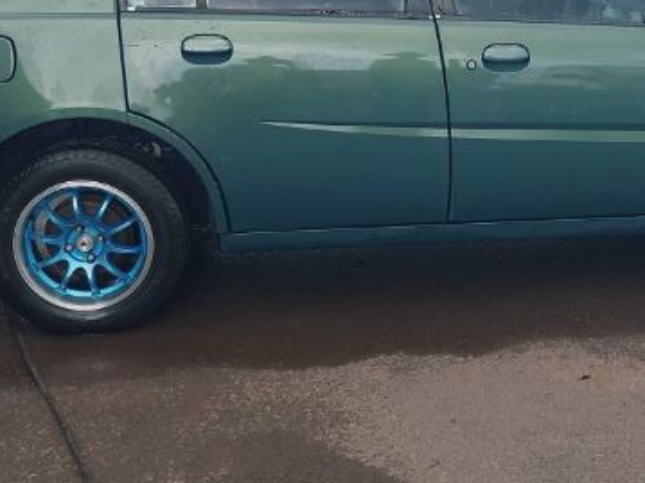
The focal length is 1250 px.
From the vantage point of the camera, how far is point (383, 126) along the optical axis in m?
4.25

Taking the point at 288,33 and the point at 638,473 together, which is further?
the point at 288,33

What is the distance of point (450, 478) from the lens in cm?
347

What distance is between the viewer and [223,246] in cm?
444

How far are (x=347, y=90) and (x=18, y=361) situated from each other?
4.66ft

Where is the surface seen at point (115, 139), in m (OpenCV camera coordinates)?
(-0.70, -0.35, 4.32)

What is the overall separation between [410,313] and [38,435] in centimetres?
146

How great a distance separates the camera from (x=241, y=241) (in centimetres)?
440

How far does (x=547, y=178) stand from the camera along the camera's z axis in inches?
172

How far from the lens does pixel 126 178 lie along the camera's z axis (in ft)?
14.0

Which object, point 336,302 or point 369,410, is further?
point 336,302

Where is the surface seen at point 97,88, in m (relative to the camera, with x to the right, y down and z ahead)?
(-0.74, -0.50, 4.16)

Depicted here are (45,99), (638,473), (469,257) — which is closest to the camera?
(638,473)

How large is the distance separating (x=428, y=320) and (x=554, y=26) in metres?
1.16

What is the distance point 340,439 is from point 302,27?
1395 millimetres

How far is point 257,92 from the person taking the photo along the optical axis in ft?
13.7

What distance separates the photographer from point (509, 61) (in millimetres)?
4241

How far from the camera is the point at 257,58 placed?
417 centimetres

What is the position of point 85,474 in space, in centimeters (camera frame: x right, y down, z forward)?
(-65, 64, 357)

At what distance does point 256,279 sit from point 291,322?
19.3 inches

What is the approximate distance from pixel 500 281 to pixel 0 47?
2.07 m

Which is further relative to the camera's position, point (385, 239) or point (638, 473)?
point (385, 239)

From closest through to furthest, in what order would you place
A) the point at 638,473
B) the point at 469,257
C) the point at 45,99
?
the point at 638,473 → the point at 45,99 → the point at 469,257
